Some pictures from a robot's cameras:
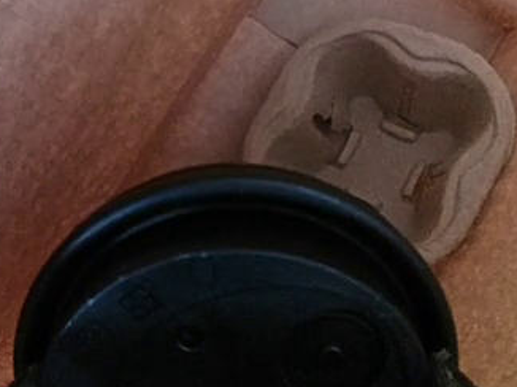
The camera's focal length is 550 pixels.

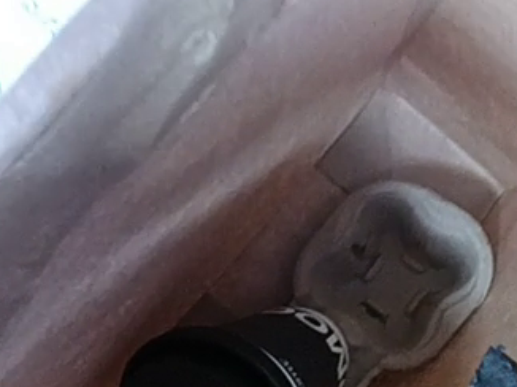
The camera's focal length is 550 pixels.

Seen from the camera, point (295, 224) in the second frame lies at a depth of 14.5 inches.
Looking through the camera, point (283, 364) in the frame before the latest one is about 3.5 inches away.
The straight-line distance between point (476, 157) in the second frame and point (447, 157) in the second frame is 0.8 inches.
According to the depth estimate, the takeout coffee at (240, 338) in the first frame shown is 3.4 inches from the camera.
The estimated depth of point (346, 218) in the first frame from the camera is 3.7 inches.
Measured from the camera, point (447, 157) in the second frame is 14.5 inches away.
